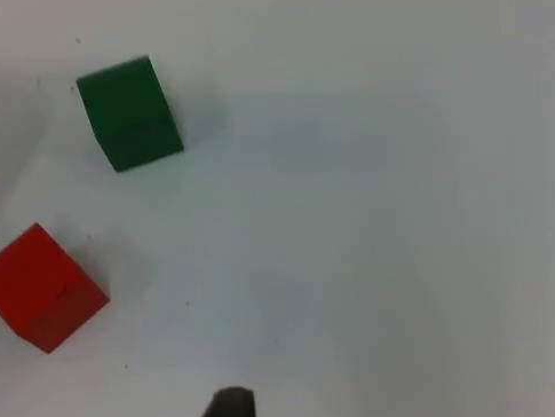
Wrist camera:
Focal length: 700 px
From the lens, the red cube near column 37, row 285 is about 39.8 cm away.
The distance from point column 302, row 314 to the red cube near column 37, row 285 is 15.8 cm.
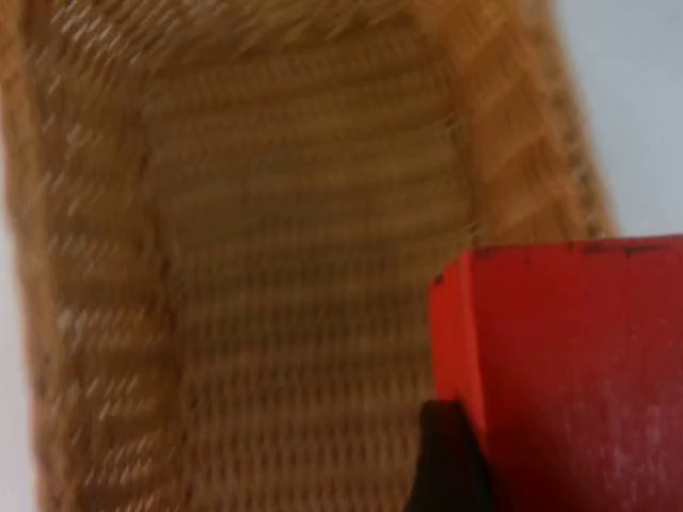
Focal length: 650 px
From the lens, point column 137, row 156 is about 27.1 cm away.
The distance from the red cube near column 577, row 372 to point column 137, row 156 is 22.2 cm.
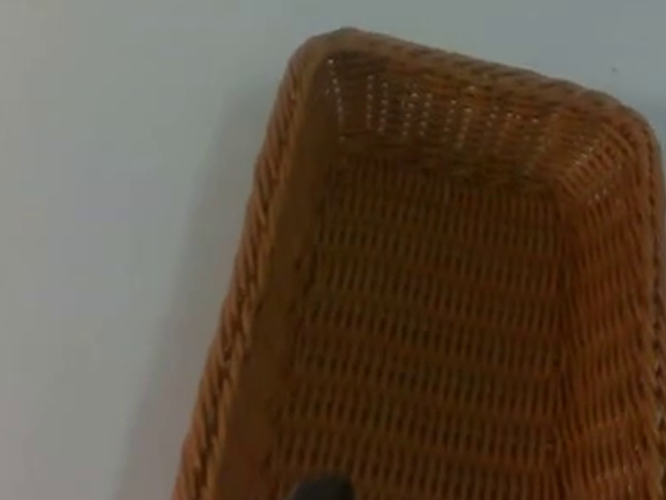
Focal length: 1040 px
From the lens, point column 458, row 292 is about 52.3 cm away.
The distance from point column 57, row 328 to point column 537, row 89 is 26.4 cm.
